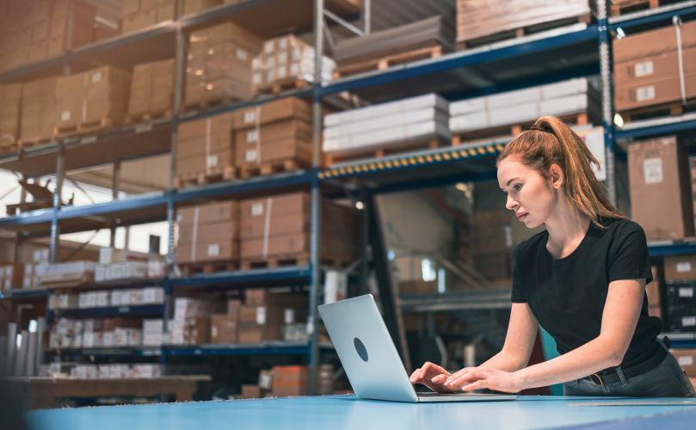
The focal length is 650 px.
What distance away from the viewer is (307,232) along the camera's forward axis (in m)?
6.92

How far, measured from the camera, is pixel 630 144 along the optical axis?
17.0ft

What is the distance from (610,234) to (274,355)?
6.70 metres

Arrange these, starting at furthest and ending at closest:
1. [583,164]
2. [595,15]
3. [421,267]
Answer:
[421,267]
[595,15]
[583,164]

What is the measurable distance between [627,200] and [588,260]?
4676mm

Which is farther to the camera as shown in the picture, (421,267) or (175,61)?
(421,267)

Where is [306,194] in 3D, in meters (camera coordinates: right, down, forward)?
(-0.44, -0.22, 7.02)

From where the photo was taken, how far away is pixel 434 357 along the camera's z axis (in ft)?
25.5

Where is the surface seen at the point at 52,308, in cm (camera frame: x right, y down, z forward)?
(-416, 131, 916)

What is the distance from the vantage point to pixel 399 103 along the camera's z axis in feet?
21.3

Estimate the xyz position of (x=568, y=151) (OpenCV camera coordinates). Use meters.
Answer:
(0.76, -0.22, 2.24)

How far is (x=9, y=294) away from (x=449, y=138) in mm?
7388

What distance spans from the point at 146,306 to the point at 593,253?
7122 millimetres

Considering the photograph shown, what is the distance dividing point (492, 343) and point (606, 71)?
8.07 m

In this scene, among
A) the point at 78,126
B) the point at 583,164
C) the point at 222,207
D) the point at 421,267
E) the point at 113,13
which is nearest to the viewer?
the point at 583,164

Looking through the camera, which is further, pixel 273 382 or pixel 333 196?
pixel 333 196

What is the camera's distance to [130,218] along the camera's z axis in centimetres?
1035

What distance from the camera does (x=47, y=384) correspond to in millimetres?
5113

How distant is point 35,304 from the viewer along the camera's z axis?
10906 mm

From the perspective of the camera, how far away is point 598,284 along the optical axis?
2.10m

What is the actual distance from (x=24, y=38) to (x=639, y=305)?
1065 centimetres

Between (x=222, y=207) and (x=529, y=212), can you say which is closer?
(x=529, y=212)

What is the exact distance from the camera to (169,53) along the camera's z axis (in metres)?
9.47
